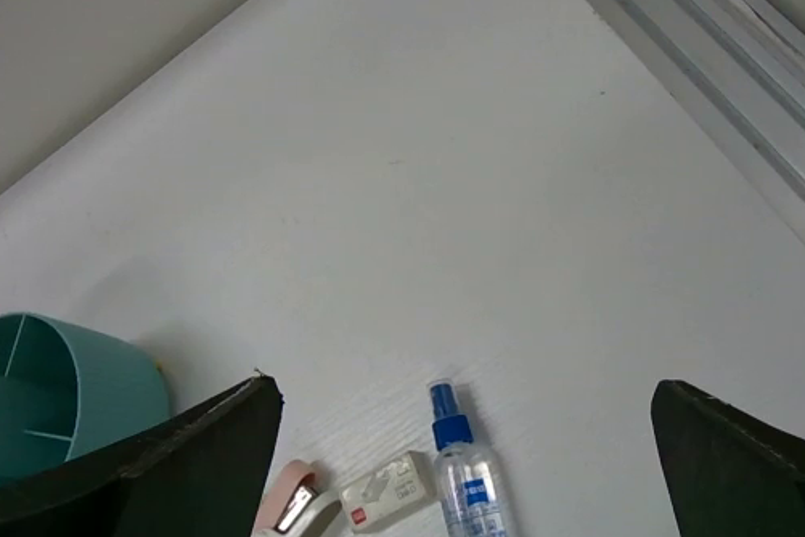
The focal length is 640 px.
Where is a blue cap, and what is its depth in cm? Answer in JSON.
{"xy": [453, 430], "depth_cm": 37.2}
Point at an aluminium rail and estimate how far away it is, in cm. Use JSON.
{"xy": [789, 131], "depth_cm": 39.8}
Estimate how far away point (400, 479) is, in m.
0.381
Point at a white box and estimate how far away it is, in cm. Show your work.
Pixel: (388, 491)
Opposite edges: (348, 516), (429, 471)
Apparent size = sqrt((429 - 348)^2 + (516 - 471)^2) = 93 px
True size ≈ 5.7 cm
Depth = focal length * true size / apparent size = 640 * 5.7 / 93 = 39.2 cm
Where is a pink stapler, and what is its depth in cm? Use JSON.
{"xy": [291, 513], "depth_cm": 39.2}
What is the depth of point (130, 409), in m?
0.408
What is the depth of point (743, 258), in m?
0.367
